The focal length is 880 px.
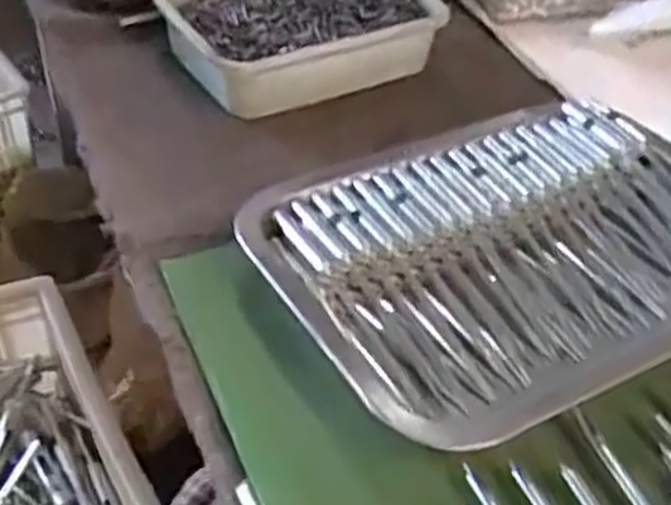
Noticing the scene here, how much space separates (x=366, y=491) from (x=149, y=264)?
0.590ft

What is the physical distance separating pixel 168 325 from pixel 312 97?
217 millimetres

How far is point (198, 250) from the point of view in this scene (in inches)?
18.90

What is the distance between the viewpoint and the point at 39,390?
0.873 m

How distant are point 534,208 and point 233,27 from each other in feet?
0.785

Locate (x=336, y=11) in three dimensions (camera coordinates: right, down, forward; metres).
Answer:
(0.000, -0.162, 0.610)

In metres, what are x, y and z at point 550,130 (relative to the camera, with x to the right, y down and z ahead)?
(0.125, -0.070, 0.518)

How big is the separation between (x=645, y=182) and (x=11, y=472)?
56.3 centimetres

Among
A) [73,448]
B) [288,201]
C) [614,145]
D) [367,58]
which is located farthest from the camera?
[73,448]

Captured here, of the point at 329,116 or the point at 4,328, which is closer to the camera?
the point at 329,116

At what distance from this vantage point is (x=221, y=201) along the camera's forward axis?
1.628 ft

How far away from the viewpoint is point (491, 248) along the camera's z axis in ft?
1.566

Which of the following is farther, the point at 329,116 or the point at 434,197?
the point at 329,116

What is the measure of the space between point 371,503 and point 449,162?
8.22 inches

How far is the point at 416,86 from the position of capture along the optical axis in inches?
24.54

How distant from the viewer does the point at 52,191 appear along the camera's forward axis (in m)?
1.131

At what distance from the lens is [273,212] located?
1.475 ft

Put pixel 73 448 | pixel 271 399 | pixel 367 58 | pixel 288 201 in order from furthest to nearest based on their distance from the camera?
pixel 73 448 > pixel 367 58 > pixel 288 201 > pixel 271 399

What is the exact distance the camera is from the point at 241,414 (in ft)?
1.333

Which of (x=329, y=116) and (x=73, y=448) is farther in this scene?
(x=73, y=448)

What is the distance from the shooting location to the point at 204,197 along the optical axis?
0.501 meters

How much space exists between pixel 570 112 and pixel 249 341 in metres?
0.237

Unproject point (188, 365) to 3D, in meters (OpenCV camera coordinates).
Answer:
(-0.072, 0.055, 0.427)
